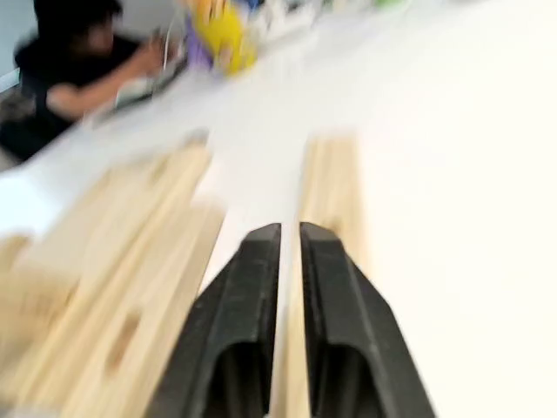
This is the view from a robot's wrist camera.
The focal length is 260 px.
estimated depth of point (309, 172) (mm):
177
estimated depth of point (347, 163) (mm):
171
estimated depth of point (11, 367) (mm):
154
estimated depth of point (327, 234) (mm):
81
